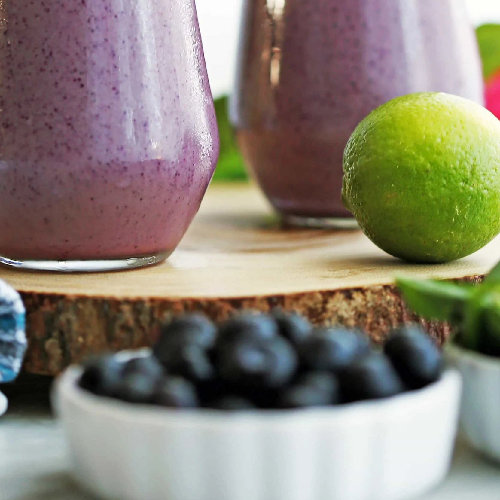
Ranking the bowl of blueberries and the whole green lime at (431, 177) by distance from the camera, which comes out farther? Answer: the whole green lime
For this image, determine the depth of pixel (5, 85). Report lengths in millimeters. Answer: about 590 mm
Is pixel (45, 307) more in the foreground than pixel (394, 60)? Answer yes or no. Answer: yes
